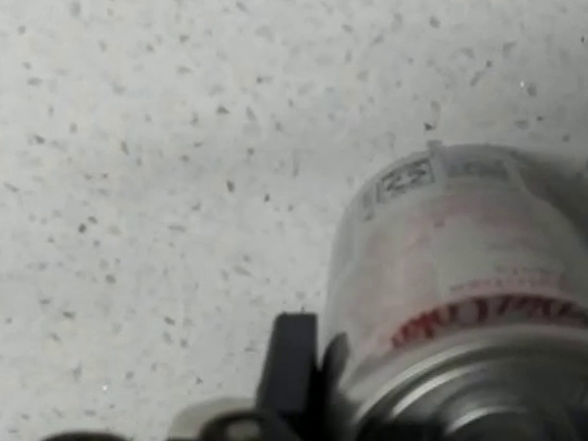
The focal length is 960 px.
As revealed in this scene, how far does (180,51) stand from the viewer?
0.222 metres

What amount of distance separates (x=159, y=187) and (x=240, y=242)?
0.023 meters

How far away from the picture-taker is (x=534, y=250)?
0.507ft

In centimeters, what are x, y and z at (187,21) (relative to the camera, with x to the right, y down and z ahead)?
(-2.4, -4.5, 22.0)

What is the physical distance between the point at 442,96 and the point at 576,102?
30mm

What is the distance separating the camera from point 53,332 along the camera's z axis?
9.63 inches

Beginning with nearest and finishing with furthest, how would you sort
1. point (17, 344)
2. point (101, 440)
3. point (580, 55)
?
point (101, 440) → point (580, 55) → point (17, 344)

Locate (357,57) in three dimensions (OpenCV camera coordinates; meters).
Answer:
(0.014, -0.036, 0.219)

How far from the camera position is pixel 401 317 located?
0.143 metres

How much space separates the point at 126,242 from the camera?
0.775ft

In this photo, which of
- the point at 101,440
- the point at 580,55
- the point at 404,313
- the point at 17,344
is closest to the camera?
the point at 101,440

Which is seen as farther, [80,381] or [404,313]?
[80,381]

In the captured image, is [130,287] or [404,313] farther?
[130,287]

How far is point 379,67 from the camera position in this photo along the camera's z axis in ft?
0.717

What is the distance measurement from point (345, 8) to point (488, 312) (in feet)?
0.332

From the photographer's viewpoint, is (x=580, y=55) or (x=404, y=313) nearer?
(x=404, y=313)

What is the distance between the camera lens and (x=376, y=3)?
0.705ft

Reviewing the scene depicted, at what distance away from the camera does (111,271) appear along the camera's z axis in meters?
0.239

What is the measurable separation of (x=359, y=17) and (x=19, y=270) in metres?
0.104

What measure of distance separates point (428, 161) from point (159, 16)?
0.070 metres

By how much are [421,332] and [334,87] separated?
97 millimetres

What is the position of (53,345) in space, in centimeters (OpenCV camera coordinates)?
(-6.1, 3.2, 24.5)

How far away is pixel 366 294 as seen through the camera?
0.523 ft
